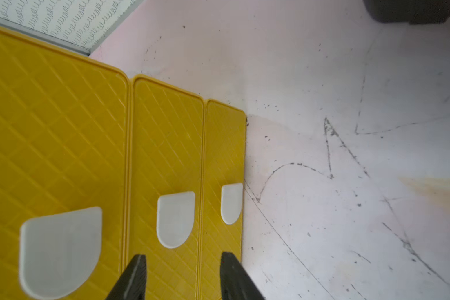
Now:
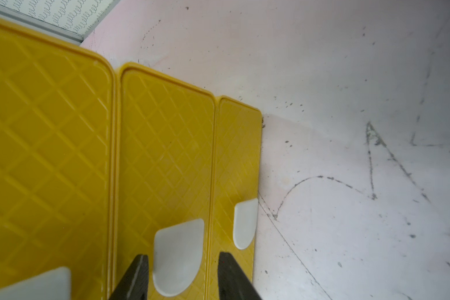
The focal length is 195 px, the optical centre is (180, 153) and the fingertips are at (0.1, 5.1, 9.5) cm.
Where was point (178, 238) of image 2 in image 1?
[175, 204]
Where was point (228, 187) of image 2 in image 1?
[217, 172]
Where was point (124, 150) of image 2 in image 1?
[135, 135]
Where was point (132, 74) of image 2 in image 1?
[141, 82]
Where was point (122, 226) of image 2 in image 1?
[133, 191]
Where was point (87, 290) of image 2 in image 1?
[111, 231]
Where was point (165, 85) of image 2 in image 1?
[164, 90]
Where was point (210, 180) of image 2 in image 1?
[200, 164]
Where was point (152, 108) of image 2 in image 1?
[155, 106]
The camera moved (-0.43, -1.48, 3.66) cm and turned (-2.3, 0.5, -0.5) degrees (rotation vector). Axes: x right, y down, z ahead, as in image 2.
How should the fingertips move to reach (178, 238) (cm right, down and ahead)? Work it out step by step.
Same point in image 1: (175, 204)
Lens distortion: small
Corrected for the turn = (175, 204) rotated by (2.3, -0.5, 0.5) degrees = (173, 196)
Shift in y = 196 − 238 = -42 px
Pixels from centre = 196 − 153 = 43 px
Depth = (focal length × move down − pixels from centre × move ahead) ÷ shift = (195 × (-1.48) − 43 × 3.66) ÷ (-42) = (-288.6 − 157.38) ÷ (-42) = -445.98 ÷ (-42) = 10.6 cm
Right of the camera ≈ -0.1 cm
Down from the camera ≈ 4.3 cm
Offset = (right, down, depth) − fingertips = (-0.1, 4.3, 10.6) − (0.1, 5.1, 9.5) = (-0.2, -0.8, 1.1) cm
Would closing now pinch that exact spot? maybe
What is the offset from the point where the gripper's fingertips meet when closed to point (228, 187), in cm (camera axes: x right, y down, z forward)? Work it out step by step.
Same point in image 1: (217, 172)
Lens distortion: small
Corrected for the turn = (217, 172) rotated by (2.3, -0.5, 0.5) degrees = (215, 164)
Shift in y = 164 − 187 = -23 px
Pixels from centre = 164 − 153 = 11 px
Depth = (focal length × move down − pixels from centre × move ahead) ÷ shift = (195 × (-1.48) − 11 × 3.66) ÷ (-23) = (-288.6 − 40.26) ÷ (-23) = -328.86 ÷ (-23) = 14.3 cm
Right of the camera ≈ 3.5 cm
Down from the camera ≈ 2.3 cm
Offset = (right, down, depth) − fingertips = (3.5, 2.3, 14.3) − (0.1, 5.1, 9.5) = (3.4, -2.8, 4.8) cm
Would closing now pinch that exact spot? no
